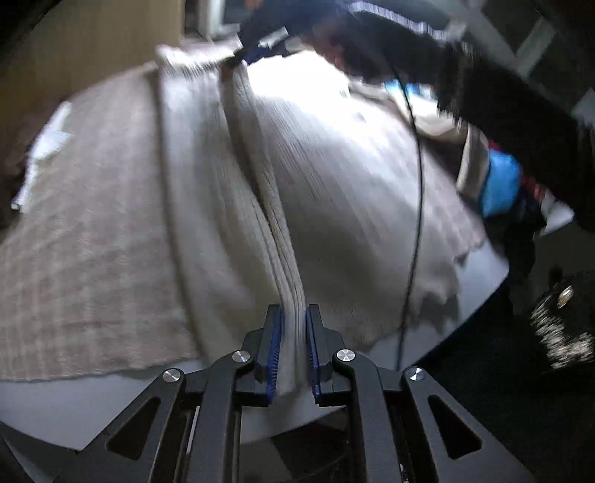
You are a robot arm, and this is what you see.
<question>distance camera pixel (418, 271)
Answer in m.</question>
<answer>about 0.193 meters</answer>
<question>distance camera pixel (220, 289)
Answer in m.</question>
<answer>about 0.140 meters</answer>
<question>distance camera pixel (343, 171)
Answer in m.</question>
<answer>about 0.208 meters</answer>
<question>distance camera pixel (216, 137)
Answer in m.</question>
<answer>about 0.175 meters</answer>
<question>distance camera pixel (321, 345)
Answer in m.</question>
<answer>about 0.083 meters</answer>
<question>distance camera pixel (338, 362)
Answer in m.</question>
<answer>about 0.073 meters</answer>
